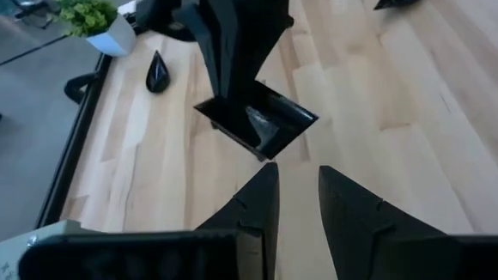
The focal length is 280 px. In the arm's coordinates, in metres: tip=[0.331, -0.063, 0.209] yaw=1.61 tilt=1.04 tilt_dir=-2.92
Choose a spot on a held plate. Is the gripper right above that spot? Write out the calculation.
Held plate: at (256, 125)
Spot straight below the gripper: (352, 274)
Error right in the picture: about -0.038 m
Error up in the picture: about 0.067 m
Picture right, in the arm's axes = (cos(yaw), sin(yaw)) = (cos(1.61), sin(1.61)) = (-0.039, 0.999)
Picture up, in the arm's axes = (-sin(yaw), cos(yaw)) = (-0.999, -0.039)
Move = error right * picture right + error up * picture up = -0.038 * (-0.039, 0.999) + 0.067 * (-0.999, -0.039) = (-0.065, -0.041) m
Target = tip + move = (0.331, -0.063) + (-0.065, -0.041) = (0.266, -0.104) m
Distance to move = sqrt((-0.065)^2 + (-0.041)^2) = 0.077 m
Lined up (within 0.02 m)? 0.077 >= 0.02, so no
